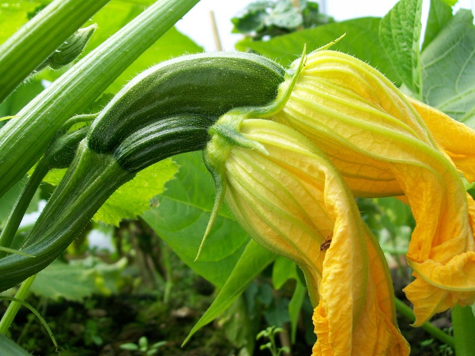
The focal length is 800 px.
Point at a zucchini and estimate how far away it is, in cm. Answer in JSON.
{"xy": [185, 94], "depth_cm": 40.6}
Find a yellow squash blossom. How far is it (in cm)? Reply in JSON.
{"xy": [307, 230], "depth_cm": 38.3}
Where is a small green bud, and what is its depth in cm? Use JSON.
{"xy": [69, 49], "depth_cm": 45.0}
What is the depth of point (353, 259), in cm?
36.2
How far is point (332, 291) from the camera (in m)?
0.356
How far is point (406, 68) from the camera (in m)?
0.568
